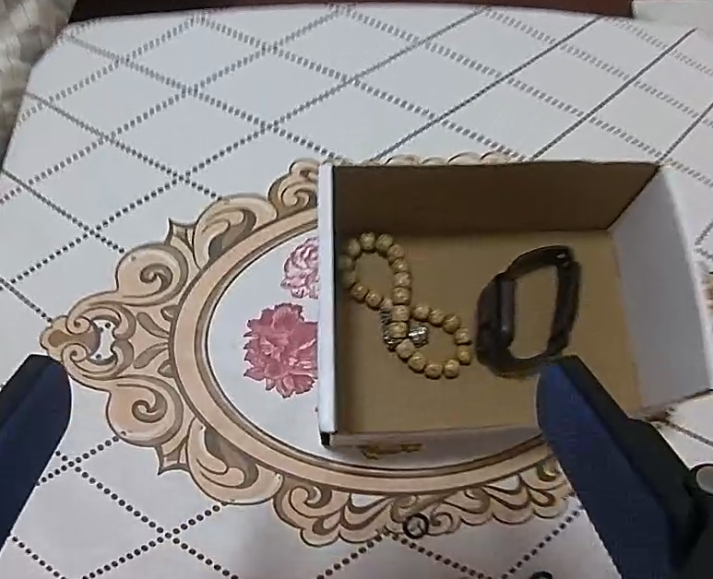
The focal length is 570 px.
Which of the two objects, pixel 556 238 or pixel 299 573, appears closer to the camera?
pixel 299 573

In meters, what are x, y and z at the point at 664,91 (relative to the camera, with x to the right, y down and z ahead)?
(0.236, -0.137, 0.363)

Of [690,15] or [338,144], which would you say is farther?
[690,15]

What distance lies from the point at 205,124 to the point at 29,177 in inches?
4.75

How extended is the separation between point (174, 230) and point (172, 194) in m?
0.024

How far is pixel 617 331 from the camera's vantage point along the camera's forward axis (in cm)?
29.7

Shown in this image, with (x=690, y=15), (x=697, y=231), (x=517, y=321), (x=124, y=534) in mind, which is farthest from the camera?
(x=690, y=15)

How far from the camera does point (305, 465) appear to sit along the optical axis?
0.270 metres

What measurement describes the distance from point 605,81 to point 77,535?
436 millimetres

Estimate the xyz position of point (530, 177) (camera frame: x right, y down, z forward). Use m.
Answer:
(0.086, -0.052, 0.264)

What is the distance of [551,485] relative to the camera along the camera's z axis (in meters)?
0.271

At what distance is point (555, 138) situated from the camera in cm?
34.2

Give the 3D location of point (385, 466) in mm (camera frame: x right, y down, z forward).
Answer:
(15, 88, 272)

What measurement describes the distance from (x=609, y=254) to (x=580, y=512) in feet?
0.480

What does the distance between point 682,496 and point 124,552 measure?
0.851ft

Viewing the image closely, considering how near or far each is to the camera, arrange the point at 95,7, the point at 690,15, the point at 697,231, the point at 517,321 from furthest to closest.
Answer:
the point at 95,7
the point at 690,15
the point at 697,231
the point at 517,321

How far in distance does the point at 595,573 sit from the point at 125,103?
0.399 meters

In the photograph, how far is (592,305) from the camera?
0.302 metres

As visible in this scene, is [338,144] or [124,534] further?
[338,144]

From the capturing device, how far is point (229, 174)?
1.057 feet

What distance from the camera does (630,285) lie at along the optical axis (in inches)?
11.64

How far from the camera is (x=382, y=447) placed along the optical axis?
0.274m

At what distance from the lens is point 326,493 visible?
266 millimetres
